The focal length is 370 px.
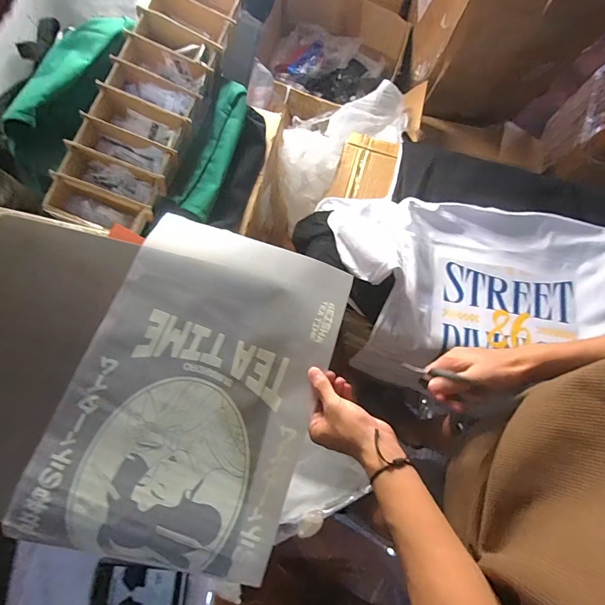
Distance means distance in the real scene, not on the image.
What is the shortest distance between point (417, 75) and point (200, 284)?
126.6 cm

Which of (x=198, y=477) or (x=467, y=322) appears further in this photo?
(x=467, y=322)

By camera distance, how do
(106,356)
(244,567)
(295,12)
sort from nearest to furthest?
(244,567), (106,356), (295,12)

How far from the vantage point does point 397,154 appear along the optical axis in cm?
99.0

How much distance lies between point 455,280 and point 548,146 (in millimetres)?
949

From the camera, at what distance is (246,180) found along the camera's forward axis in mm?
852

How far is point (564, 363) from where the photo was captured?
431 millimetres

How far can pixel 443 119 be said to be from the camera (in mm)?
1452

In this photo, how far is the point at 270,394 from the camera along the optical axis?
1.648 feet

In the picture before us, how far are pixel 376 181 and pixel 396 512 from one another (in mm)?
808

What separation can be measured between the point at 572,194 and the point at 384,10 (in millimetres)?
975

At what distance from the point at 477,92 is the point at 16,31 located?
139.8cm

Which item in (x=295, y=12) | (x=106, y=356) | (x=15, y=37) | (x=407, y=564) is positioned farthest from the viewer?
(x=295, y=12)

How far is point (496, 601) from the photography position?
0.326 meters

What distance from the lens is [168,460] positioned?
478 millimetres

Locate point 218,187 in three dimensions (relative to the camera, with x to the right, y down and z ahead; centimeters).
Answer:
(-17.8, -24.5, 79.2)

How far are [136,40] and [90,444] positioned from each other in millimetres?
767

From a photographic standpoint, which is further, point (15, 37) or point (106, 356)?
point (15, 37)

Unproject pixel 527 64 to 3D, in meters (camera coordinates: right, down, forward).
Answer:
(0.753, -0.796, 1.249)

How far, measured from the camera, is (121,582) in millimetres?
671

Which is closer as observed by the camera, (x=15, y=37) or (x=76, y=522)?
(x=76, y=522)

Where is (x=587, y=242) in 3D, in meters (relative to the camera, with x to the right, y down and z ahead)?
(0.689, -0.144, 0.902)

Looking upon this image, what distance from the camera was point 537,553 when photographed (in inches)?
11.47
